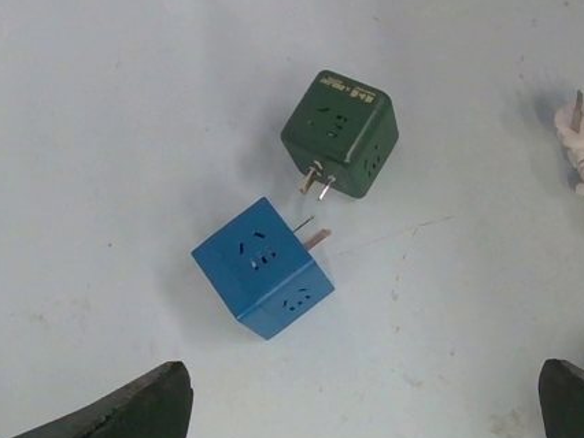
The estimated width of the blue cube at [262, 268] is 0.058 metres.
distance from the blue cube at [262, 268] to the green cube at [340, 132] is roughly 0.101 metres
